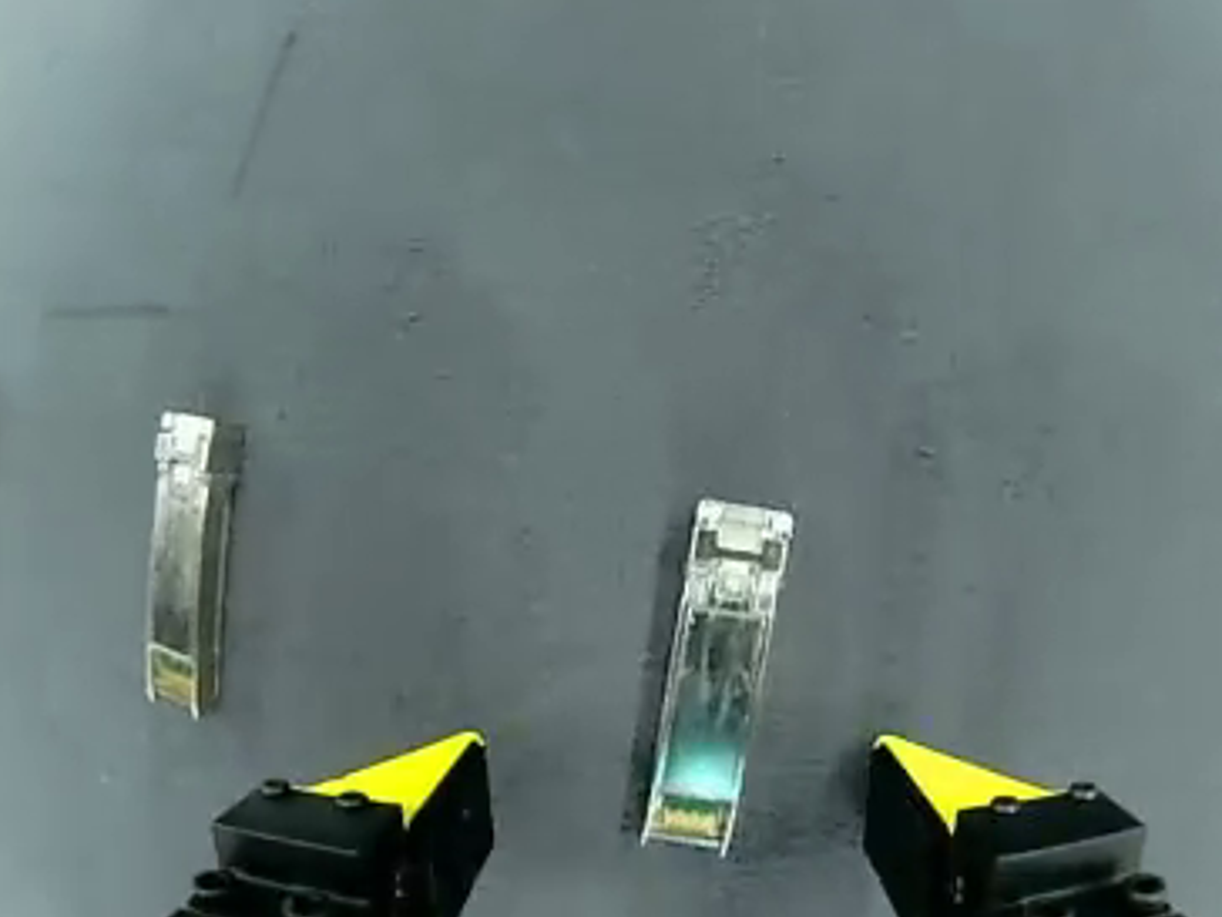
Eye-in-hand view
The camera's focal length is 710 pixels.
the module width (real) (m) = 0.016
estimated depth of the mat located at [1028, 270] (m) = 0.115
